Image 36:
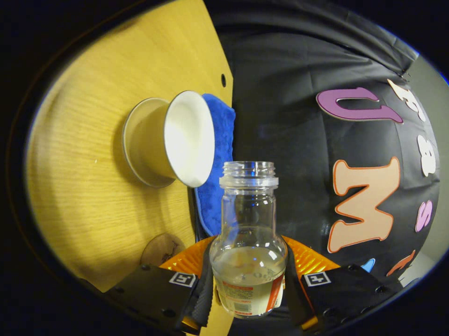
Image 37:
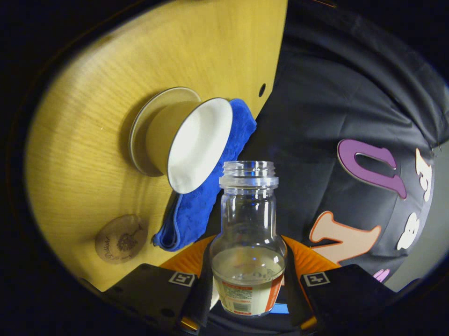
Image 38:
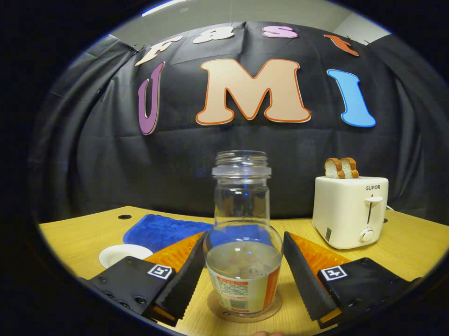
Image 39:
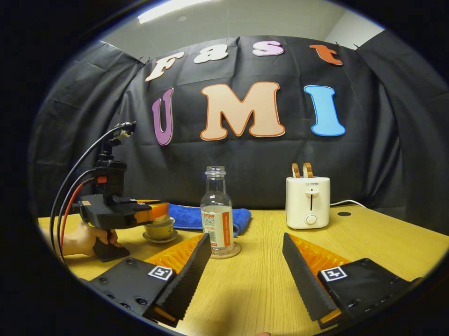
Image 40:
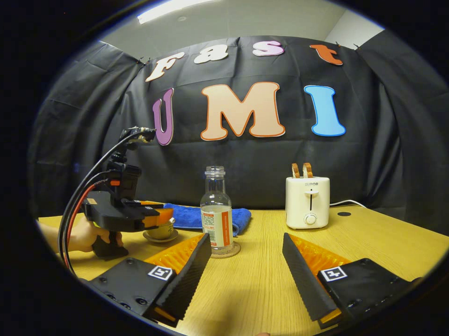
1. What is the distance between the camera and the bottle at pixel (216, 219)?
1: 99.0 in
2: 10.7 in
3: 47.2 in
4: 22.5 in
2
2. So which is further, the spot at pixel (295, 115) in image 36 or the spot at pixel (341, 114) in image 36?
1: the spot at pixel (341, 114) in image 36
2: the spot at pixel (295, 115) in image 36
2
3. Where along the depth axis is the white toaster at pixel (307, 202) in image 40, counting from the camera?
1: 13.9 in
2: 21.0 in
1
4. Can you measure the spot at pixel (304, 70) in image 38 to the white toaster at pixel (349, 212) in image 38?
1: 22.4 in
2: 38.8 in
1
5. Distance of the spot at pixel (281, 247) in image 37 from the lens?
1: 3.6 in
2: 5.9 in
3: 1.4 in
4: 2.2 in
1
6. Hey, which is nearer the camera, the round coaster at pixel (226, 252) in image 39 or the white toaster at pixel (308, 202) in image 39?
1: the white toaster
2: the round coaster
2
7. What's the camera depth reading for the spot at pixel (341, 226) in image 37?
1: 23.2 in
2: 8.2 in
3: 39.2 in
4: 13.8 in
4
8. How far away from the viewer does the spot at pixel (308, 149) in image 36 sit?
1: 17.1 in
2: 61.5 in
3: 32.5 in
1
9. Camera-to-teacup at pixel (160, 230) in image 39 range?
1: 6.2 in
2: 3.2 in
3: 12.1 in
3
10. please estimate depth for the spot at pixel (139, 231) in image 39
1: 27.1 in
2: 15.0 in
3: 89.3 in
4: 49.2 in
2
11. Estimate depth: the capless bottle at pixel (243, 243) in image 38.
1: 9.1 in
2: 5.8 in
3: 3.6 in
3
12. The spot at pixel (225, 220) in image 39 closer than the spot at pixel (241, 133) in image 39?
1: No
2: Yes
2
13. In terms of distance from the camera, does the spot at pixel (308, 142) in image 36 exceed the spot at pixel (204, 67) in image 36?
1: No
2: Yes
2
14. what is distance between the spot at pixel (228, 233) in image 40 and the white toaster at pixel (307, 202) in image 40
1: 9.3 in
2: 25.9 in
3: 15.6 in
1
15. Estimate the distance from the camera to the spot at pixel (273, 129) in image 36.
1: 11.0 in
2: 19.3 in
2
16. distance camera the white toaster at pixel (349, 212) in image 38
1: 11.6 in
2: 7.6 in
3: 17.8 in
2
